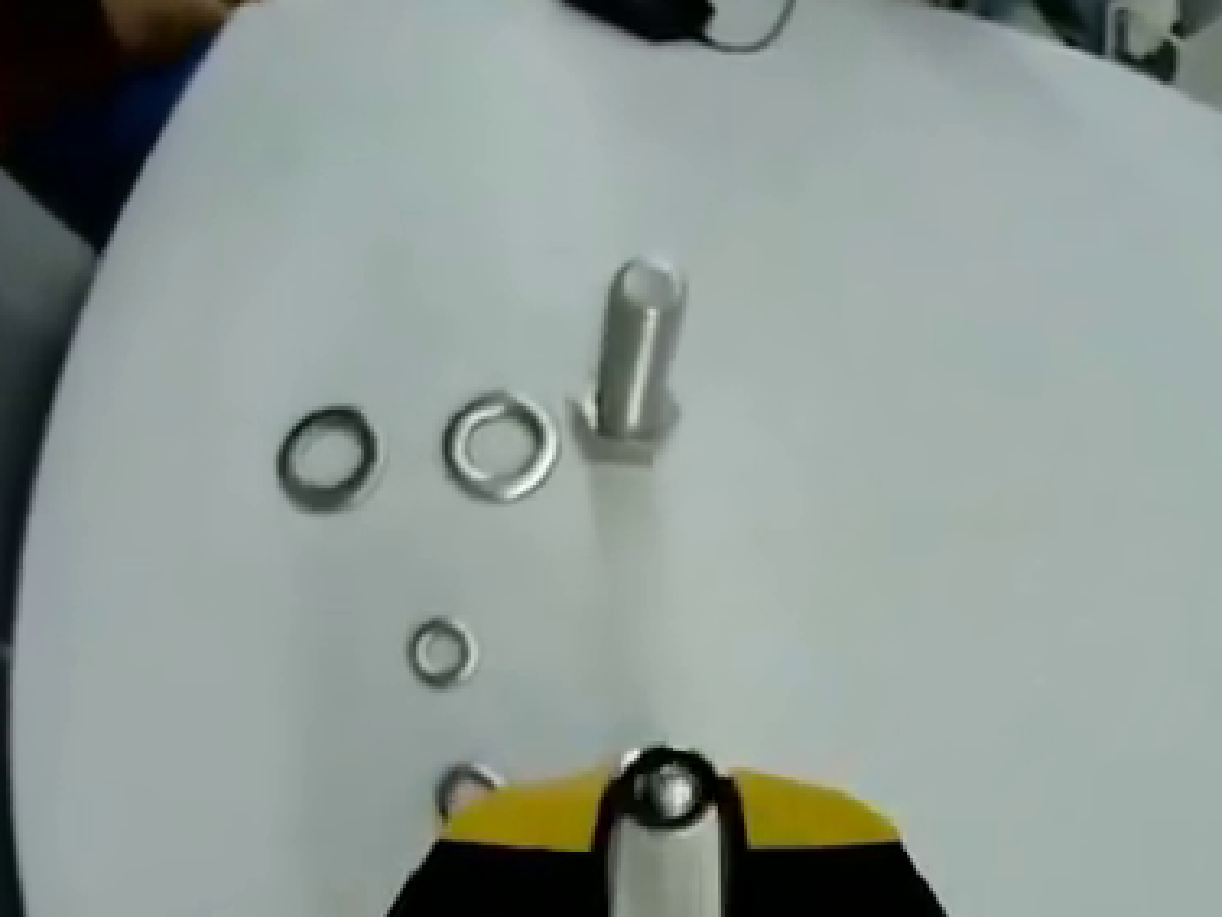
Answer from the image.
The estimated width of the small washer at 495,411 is 4 cm.
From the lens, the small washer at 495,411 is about 22 cm away.
